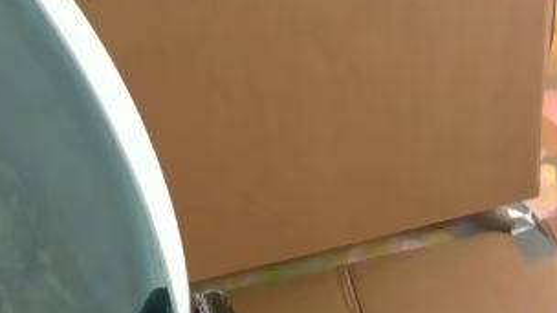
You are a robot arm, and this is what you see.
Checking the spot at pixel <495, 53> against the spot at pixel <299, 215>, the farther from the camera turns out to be the spot at pixel <299, 215>.
